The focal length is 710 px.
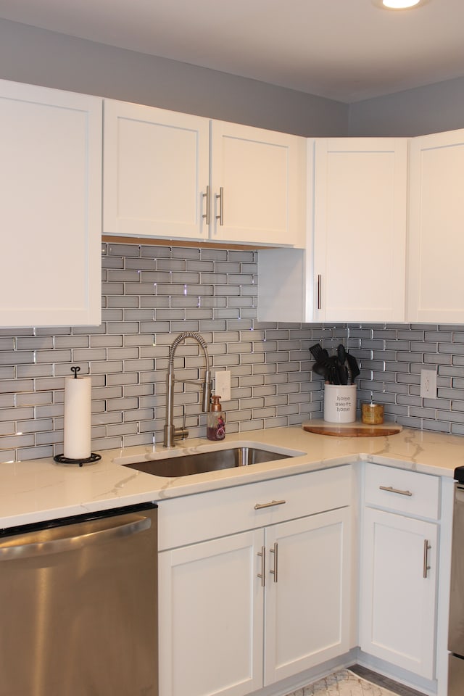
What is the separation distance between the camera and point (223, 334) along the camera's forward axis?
317 centimetres

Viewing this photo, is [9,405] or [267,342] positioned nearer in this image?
[9,405]

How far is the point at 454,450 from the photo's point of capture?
2877mm

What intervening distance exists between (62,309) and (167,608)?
101 cm

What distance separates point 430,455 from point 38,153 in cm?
180

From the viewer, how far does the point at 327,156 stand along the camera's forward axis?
9.84ft

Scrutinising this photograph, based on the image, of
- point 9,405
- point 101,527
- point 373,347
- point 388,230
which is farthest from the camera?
point 373,347

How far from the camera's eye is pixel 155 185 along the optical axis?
8.25 ft

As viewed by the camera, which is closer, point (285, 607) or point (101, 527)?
point (101, 527)

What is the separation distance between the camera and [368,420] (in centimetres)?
337

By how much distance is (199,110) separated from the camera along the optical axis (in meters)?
3.01

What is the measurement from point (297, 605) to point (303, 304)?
1.21m

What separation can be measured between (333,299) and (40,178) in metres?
1.34

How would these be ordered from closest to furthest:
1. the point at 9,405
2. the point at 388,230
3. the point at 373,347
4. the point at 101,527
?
the point at 101,527 → the point at 9,405 → the point at 388,230 → the point at 373,347

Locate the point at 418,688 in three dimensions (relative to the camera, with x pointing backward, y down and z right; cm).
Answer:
(-274, 131, 72)

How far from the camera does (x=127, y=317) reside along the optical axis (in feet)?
9.33

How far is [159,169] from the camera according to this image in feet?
8.26

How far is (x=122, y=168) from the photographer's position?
243cm

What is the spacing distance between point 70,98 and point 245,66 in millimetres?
1013

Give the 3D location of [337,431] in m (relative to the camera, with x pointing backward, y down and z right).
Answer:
(-3.22, 0.37, 0.48)

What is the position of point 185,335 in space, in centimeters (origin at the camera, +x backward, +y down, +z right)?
(-288, -5, -19)

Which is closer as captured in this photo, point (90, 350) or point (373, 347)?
point (90, 350)

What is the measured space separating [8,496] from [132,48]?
177cm
